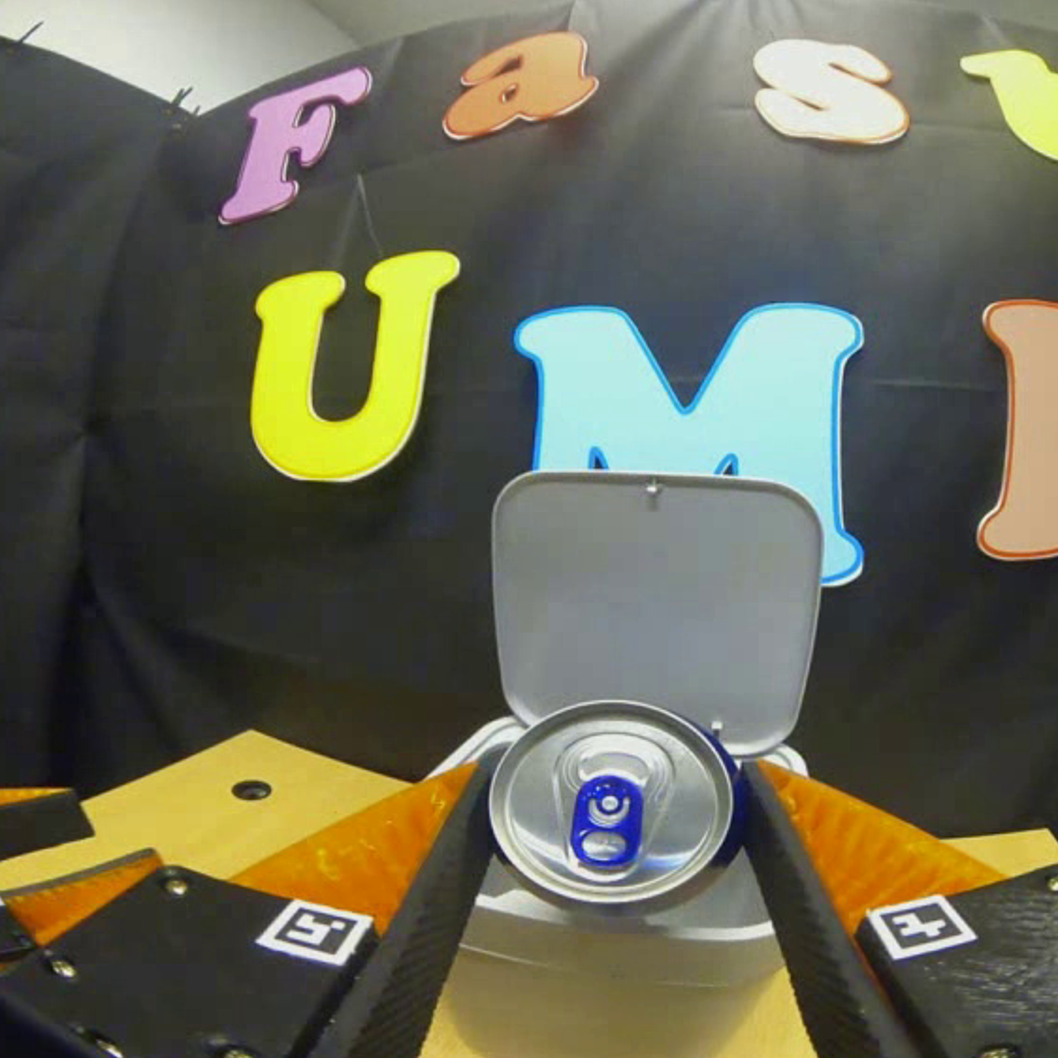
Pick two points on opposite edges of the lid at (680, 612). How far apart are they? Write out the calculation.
Real size ≈ 19.0 cm
Edges: (496, 601), (813, 621)
Size in the image = √((813 - 496)² + (621 - 601)²) = 318 px
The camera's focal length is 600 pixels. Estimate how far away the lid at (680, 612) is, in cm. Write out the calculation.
Depth = focal length · real size / size in the image = 600 · 19.0 / 318 = 35.8 cm
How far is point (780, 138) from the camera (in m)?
0.512
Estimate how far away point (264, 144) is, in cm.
64.2
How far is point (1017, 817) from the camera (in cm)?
52.7
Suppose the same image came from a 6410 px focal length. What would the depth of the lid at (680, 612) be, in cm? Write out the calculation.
Depth = focal length · real size / size in the image = 6410 · 19.0 / 318 = 383.0 cm
